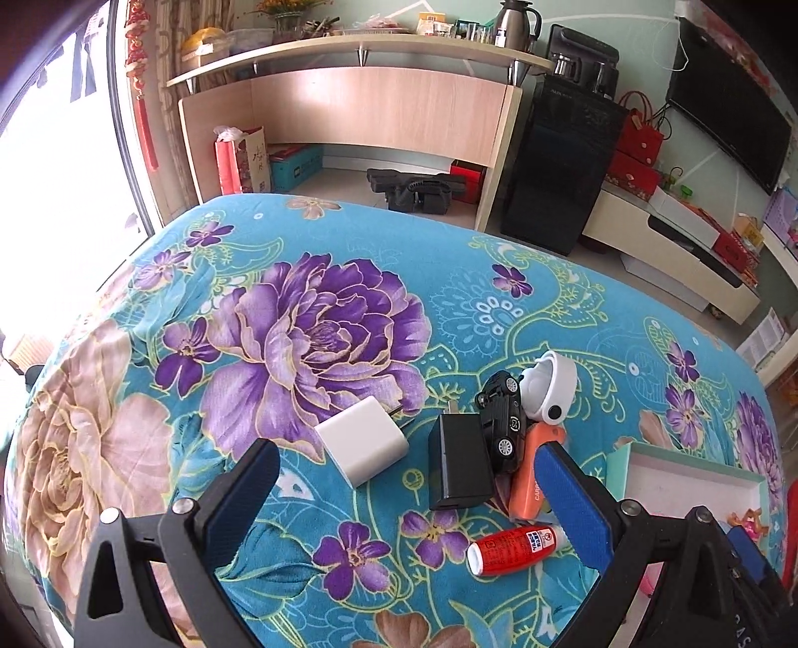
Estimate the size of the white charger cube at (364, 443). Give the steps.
Actual span ≈ 4.2 cm
Endpoints: (343, 410), (382, 470)
Span in the image = √((382 - 343)² + (470 - 410)²) = 72 px
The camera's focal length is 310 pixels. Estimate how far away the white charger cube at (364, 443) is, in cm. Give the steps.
Depth = focal length · actual span / span in the image = 310 · 4.2 / 72 = 18.1 cm
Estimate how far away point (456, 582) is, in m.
0.14
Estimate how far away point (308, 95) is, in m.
0.97
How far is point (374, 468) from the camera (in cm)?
16.4
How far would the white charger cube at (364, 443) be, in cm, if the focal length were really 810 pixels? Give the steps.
Depth = focal length · actual span / span in the image = 810 · 4.2 / 72 = 47.2 cm
